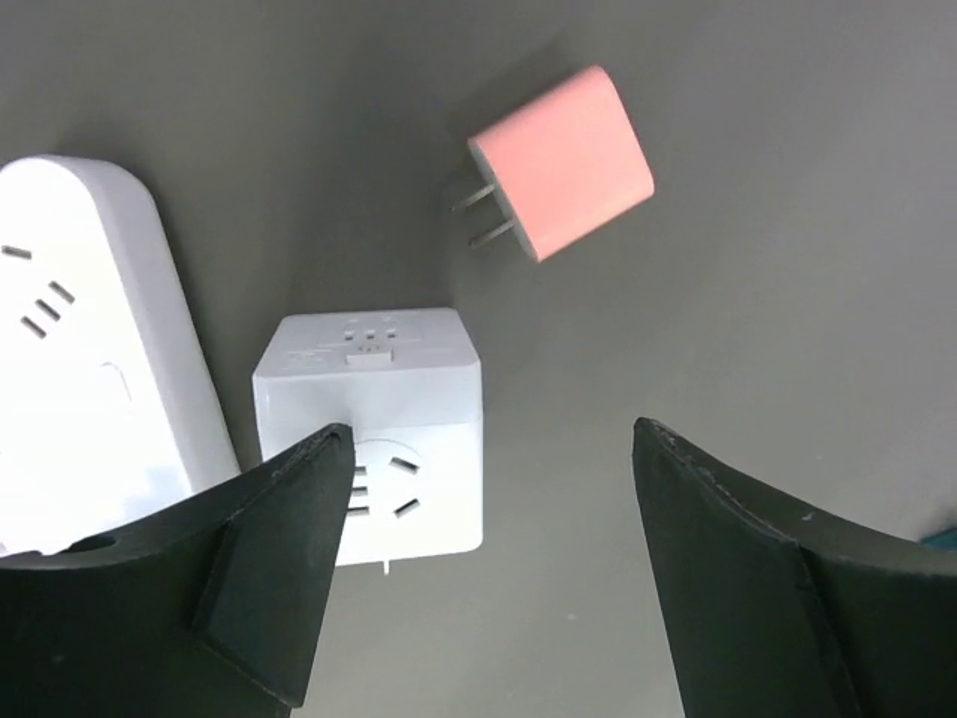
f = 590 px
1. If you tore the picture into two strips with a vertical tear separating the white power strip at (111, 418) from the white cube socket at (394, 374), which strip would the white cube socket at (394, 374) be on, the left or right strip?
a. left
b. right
b. right
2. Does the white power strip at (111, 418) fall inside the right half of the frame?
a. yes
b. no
b. no
